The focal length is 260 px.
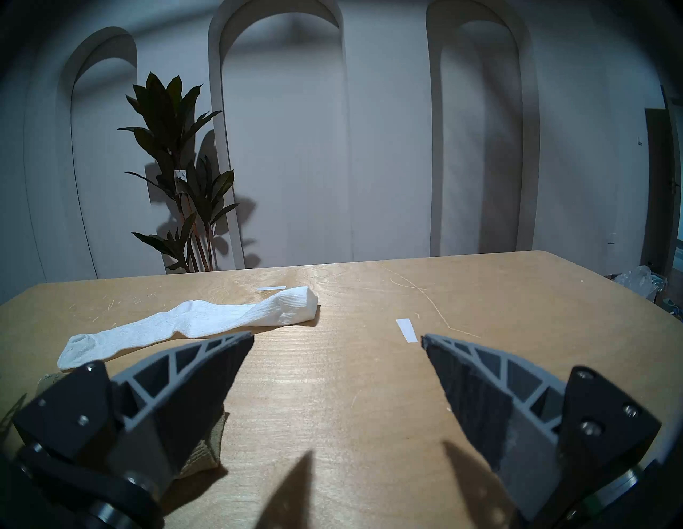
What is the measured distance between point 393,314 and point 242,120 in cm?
179.1

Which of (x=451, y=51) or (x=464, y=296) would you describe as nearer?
(x=464, y=296)

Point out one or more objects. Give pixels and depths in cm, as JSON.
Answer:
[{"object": "white ribbed crew sock", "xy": [192, 324], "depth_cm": 28.9}]

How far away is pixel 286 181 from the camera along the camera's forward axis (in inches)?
68.80

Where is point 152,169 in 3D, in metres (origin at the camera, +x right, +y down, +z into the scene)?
(-1.174, -0.597, 1.503)

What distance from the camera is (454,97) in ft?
5.337

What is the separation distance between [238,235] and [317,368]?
5.663 ft

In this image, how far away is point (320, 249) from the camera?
1.900 meters

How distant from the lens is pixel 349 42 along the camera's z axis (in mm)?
1338

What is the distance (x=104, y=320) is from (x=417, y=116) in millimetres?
1718

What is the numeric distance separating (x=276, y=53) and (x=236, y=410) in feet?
6.533

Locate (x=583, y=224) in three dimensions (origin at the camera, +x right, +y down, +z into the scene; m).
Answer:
(1.920, -0.304, 1.724)

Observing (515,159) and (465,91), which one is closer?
(465,91)

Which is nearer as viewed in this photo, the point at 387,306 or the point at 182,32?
the point at 387,306

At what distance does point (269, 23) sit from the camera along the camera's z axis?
1.425 m

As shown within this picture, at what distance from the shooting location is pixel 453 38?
150.2 cm

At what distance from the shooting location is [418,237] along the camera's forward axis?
5.642 feet

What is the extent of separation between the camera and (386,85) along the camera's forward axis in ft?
4.670
